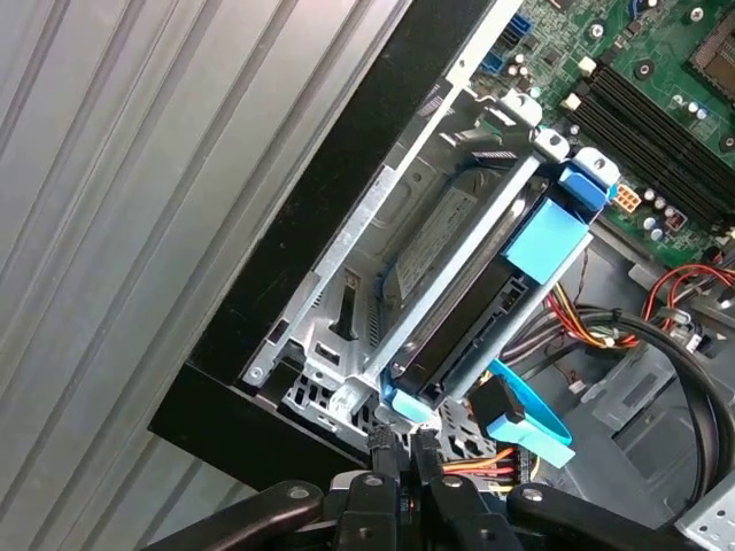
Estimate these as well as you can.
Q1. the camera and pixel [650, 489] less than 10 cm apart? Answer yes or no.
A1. no

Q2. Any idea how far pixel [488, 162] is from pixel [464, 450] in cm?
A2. Measured point to point, pixel [488, 162] and pixel [464, 450] are 15.8 cm apart.

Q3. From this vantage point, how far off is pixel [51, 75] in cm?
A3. Pixel [51, 75] appears at a camera distance of 30.3 cm.

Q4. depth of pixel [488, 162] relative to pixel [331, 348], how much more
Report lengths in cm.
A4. Relative to pixel [331, 348], pixel [488, 162] is further back by 5.8 cm.

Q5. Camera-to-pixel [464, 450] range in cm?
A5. The z-distance from the camera to pixel [464, 450] is 21.9 cm.

